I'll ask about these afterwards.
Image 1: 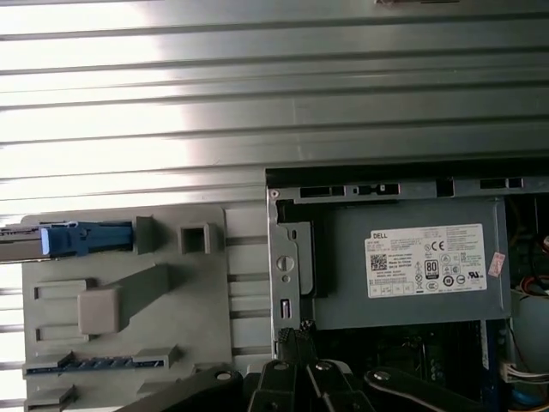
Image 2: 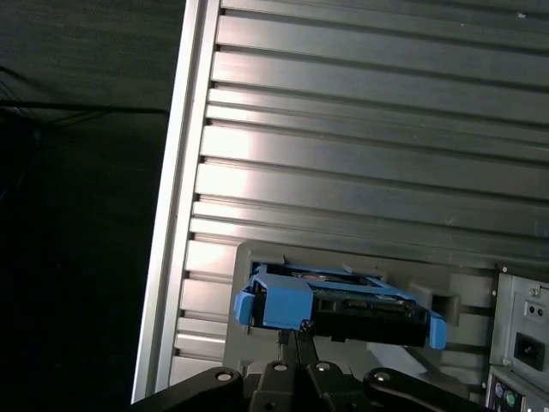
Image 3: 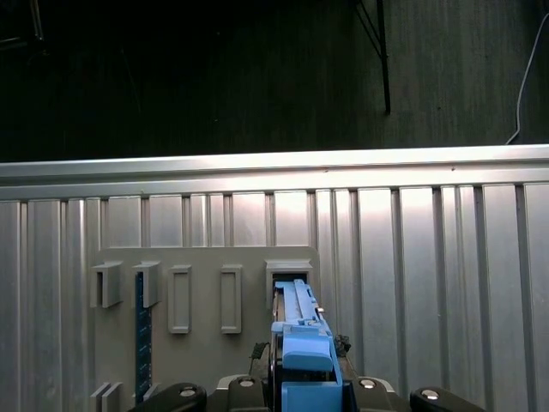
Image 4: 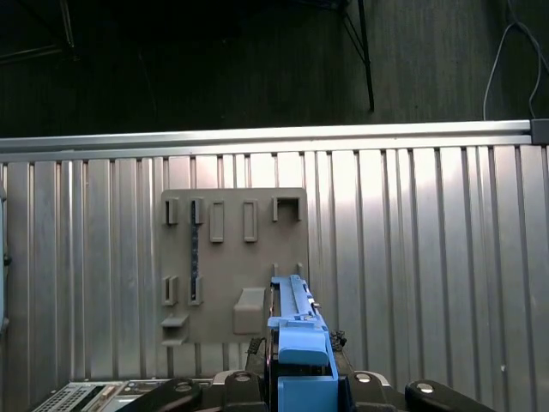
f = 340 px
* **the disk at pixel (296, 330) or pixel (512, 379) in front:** The disk at pixel (296, 330).
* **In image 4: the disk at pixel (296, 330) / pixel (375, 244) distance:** 379 mm.
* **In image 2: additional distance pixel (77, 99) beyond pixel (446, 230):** 829 mm.
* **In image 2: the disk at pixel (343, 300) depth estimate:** 193 mm.
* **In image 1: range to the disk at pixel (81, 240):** 240 mm.
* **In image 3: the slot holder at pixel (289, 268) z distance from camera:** 282 mm.
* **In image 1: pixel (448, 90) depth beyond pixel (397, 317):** 165 mm.
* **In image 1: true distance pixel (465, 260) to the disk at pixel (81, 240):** 261 mm.
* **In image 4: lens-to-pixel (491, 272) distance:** 486 mm.
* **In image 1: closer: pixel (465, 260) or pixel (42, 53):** Pixel (465, 260).
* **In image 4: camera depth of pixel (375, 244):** 488 mm.
